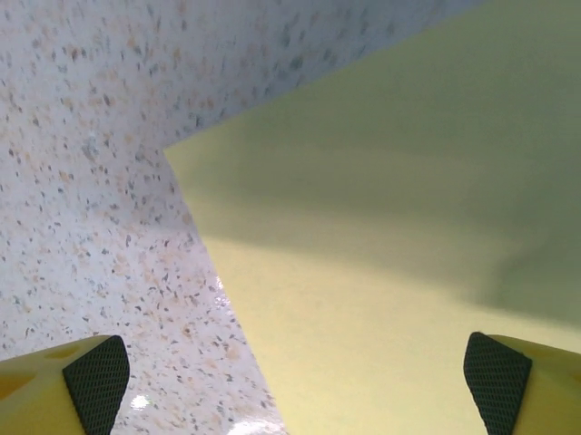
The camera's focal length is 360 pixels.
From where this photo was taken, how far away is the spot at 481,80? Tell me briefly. Measured from the camera, the spot at 481,80 is 9 centimeters away.
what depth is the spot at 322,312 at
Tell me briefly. From where the picture was taken, the spot at 322,312 is about 12 centimeters away.
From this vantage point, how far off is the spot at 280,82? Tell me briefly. Measured from the camera, the spot at 280,82 is 11 centimeters away.
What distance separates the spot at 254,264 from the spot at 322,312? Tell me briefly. Straight-line distance, the spot at 254,264 to the spot at 322,312: 3 centimeters.
